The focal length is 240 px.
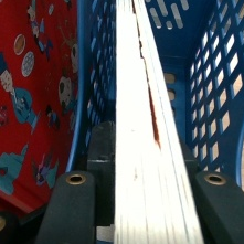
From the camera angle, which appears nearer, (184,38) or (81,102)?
(81,102)

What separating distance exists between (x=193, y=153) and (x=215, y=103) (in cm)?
5.3

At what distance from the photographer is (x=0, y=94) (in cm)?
10.8

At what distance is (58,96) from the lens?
0.172 meters

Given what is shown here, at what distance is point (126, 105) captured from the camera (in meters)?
0.092

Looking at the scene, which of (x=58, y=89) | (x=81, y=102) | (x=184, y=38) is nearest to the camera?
(x=81, y=102)

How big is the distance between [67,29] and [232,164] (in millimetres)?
150

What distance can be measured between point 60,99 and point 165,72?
0.140 meters

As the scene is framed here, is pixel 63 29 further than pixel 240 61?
Yes

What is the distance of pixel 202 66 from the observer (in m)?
0.207

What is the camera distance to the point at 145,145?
0.259ft

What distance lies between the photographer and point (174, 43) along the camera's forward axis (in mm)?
253

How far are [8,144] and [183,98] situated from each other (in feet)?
0.607

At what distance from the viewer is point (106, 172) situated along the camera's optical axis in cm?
8.1

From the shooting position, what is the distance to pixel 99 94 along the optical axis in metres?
0.180

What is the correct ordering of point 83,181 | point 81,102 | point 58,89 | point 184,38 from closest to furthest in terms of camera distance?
point 83,181 → point 81,102 → point 58,89 → point 184,38

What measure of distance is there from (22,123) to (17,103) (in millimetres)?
12

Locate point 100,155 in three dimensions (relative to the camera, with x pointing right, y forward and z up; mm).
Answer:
(-7, 83, -12)

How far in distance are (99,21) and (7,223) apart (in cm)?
11.0

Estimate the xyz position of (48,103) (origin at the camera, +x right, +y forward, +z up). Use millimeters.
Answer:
(-49, 157, 12)

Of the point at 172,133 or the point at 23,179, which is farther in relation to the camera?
the point at 23,179

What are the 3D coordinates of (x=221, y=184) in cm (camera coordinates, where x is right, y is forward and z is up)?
(2.9, 7.2, -1.9)

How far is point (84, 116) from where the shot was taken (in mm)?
114
